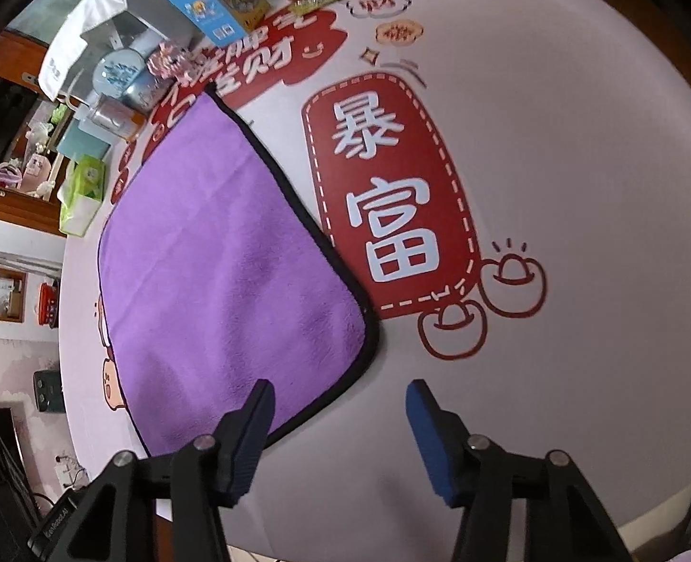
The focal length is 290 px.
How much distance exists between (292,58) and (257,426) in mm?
347

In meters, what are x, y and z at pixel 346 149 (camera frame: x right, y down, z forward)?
(0.001, -0.099, 0.203)

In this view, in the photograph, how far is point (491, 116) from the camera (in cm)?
17.0

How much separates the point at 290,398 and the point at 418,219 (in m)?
0.141

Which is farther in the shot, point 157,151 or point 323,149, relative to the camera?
point 157,151

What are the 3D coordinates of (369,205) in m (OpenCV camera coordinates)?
(0.016, -0.050, 0.188)

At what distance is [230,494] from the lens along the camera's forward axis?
5.5 centimetres

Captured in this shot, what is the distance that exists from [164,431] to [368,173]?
290mm

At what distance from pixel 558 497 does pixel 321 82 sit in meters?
0.313

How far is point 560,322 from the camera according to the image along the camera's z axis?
135mm

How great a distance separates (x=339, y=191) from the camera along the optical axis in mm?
198

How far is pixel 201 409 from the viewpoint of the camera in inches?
7.92

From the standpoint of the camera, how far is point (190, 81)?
1.096 feet

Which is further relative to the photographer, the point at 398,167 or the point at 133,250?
the point at 133,250

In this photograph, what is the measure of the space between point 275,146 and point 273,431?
0.226 m

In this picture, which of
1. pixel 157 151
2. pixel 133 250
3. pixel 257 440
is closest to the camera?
pixel 257 440

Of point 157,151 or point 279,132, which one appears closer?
point 279,132

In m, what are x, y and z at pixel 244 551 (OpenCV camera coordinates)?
(-0.094, 0.246, 0.169)

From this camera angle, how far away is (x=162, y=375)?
223 millimetres

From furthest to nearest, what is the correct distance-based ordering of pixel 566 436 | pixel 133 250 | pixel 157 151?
pixel 157 151, pixel 133 250, pixel 566 436

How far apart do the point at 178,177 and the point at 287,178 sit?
0.494ft

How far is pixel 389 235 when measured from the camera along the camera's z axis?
0.590 ft

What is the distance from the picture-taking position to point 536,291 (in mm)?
143
